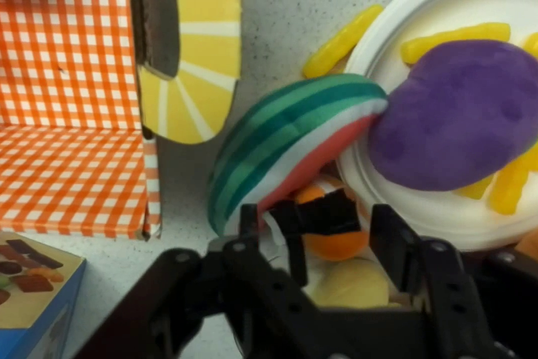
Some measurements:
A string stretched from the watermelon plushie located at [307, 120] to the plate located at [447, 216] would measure 137 mm.
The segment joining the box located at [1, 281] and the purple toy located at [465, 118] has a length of 291 mm.
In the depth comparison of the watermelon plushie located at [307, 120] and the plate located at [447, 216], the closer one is the watermelon plushie.
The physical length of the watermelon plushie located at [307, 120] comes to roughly 110 mm.
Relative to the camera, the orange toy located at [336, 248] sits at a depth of 216 mm.
